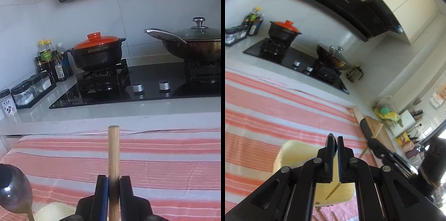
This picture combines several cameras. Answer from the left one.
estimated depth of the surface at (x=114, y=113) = 58.2 centimetres
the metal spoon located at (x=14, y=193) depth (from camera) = 13.4 centimetres
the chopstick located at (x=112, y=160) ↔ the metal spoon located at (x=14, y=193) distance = 8.6 centimetres
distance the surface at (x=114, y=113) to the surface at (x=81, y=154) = 15.6 centimetres
